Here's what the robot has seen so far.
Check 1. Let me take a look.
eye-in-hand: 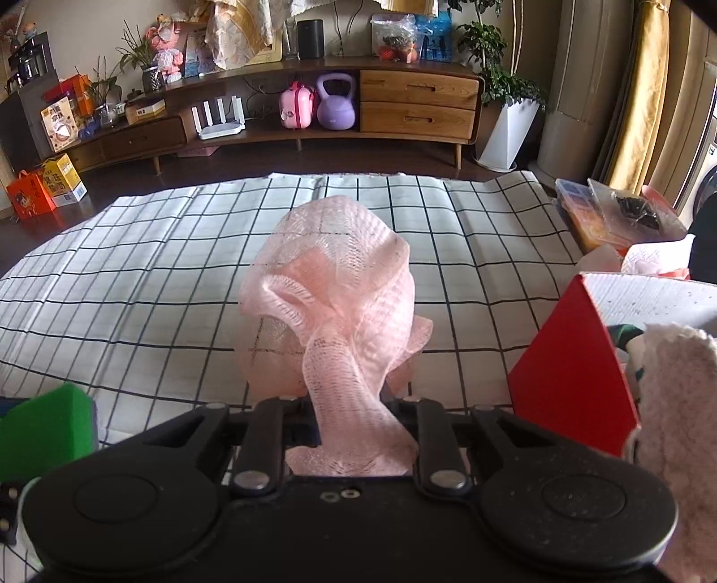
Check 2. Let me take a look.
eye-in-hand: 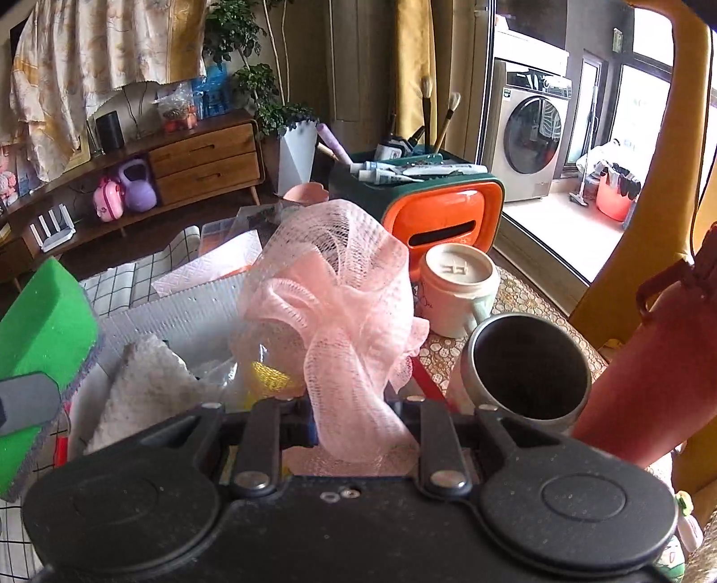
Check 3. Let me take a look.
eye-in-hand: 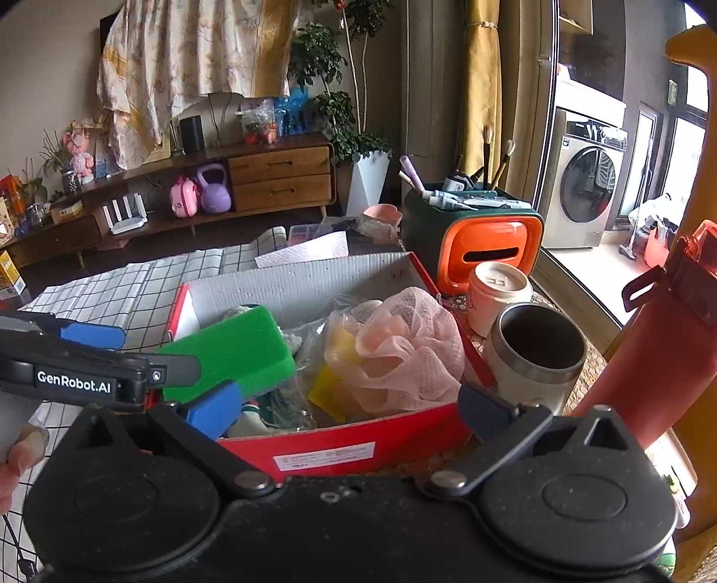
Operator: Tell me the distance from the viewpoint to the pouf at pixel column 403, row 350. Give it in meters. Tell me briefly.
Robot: I'd estimate 0.242 m.
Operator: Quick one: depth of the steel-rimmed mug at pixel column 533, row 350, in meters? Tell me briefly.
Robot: Roughly 0.270 m.
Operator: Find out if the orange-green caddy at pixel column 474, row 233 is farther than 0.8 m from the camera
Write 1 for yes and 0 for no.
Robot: 0
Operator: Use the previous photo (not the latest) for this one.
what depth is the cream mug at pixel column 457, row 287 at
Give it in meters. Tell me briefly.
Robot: It's roughly 0.288 m from the lens.
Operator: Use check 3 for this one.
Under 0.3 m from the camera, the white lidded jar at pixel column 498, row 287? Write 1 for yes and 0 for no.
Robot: 0
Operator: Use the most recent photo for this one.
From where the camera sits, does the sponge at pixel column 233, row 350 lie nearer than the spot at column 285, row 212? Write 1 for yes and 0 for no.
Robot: 1
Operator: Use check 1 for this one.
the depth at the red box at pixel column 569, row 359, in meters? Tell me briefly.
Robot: Around 0.143 m.
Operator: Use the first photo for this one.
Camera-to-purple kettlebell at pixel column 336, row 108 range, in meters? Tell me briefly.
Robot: Approximately 1.210 m.
